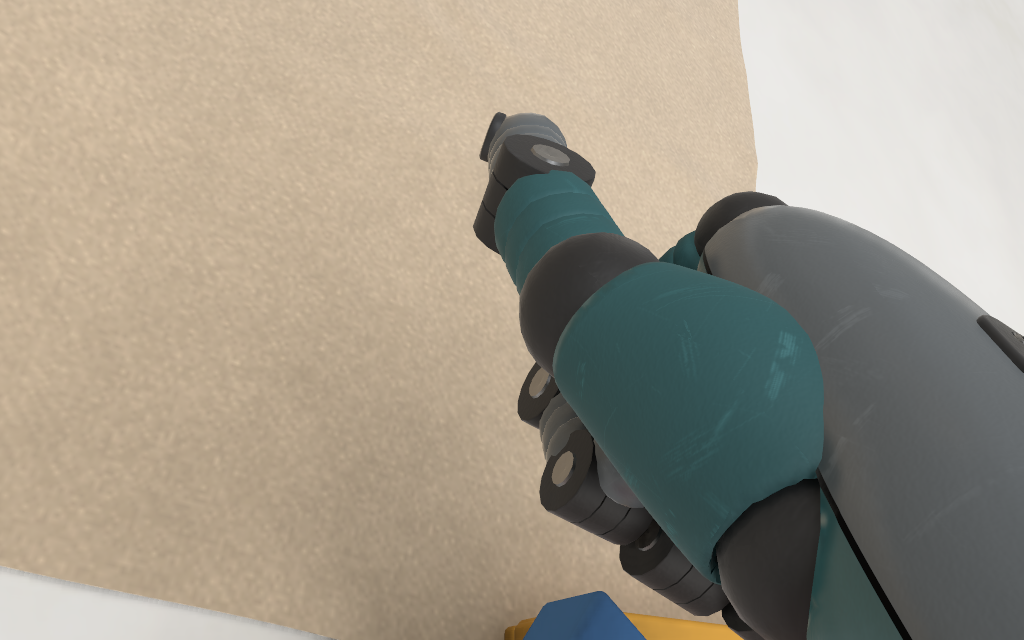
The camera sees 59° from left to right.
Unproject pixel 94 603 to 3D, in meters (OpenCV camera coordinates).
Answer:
(-0.088, 0.060, 0.193)

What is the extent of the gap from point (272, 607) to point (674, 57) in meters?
0.313

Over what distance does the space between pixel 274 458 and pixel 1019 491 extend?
0.184 meters

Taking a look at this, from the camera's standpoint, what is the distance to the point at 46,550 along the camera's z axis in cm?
19.0

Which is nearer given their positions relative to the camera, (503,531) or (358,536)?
(358,536)

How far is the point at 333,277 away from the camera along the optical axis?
0.261 meters

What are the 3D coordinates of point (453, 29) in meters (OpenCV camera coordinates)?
(-0.022, -0.107, 0.335)

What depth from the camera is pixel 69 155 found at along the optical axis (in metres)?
0.227

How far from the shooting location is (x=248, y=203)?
253 millimetres

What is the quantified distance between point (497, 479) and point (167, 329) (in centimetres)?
10.2

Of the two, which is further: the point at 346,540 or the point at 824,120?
the point at 824,120

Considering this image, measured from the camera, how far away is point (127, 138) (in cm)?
23.8

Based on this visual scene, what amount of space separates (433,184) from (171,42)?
89mm

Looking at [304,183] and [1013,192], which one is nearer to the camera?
[304,183]

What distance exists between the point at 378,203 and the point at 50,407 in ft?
0.377

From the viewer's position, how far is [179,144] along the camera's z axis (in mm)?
247

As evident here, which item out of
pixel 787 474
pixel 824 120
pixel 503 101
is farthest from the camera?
pixel 824 120

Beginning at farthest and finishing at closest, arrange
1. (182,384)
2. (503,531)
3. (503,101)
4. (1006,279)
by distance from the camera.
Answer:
(1006,279)
(503,101)
(503,531)
(182,384)

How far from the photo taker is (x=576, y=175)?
151 millimetres

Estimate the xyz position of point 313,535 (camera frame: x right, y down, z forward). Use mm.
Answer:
(-50, 54, 228)

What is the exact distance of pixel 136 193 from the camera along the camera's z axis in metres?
0.234

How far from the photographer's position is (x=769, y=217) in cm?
13.0

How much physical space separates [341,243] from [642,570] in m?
0.156
